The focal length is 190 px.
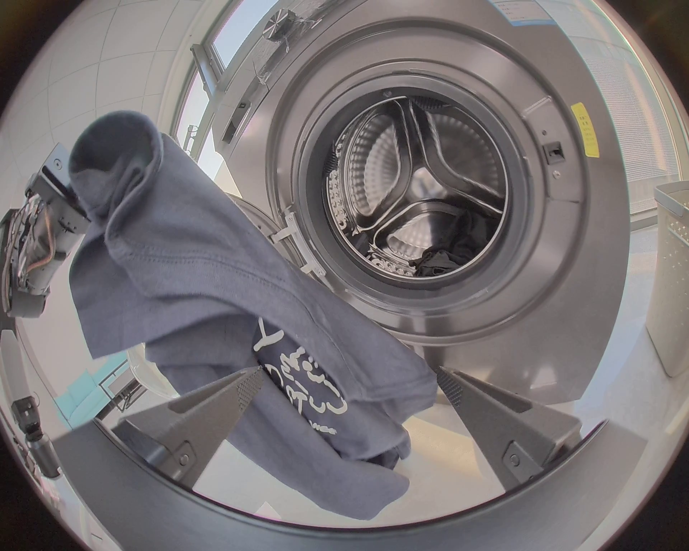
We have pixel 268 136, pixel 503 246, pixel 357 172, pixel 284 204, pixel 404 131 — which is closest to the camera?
pixel 503 246

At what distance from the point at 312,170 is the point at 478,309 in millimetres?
320

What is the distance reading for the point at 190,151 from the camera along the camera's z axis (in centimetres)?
159.9

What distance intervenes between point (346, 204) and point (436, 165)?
0.299 m

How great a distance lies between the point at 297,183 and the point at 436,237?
1.253 feet

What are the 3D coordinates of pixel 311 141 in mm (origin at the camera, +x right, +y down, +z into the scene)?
(-47, -187, 226)

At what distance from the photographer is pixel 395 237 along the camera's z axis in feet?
1.823

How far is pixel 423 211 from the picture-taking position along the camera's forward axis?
458 millimetres

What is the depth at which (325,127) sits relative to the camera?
0.683 feet

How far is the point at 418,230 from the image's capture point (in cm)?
49.7

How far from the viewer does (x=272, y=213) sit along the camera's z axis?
34.3 centimetres

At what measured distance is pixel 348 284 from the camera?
13.11 inches

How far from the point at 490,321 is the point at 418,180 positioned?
365mm

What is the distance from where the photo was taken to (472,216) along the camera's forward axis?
1.061ft

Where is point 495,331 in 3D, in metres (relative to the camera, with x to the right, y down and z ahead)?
(0.216, 0.081, 0.216)

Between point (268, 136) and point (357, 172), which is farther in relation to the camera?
point (357, 172)

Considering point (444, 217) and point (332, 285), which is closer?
point (332, 285)

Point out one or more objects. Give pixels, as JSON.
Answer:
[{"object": "hanging shirt", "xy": [237, 301]}]
